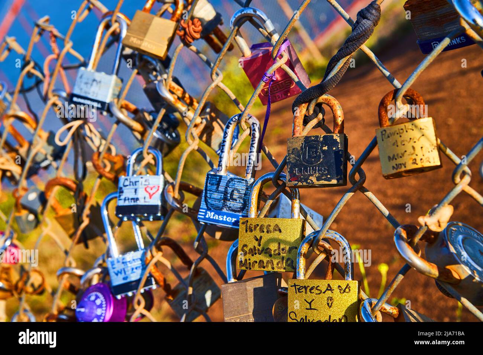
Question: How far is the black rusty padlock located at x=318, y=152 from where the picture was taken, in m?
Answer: 0.446m

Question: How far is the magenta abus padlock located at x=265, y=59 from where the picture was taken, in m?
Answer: 0.536m

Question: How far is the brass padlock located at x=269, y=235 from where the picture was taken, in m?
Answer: 0.469m

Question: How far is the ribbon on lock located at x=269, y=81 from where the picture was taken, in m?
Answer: 0.514m

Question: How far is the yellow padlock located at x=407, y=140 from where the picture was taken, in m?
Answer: 0.408m

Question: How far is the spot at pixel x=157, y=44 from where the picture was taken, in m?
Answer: 0.599m

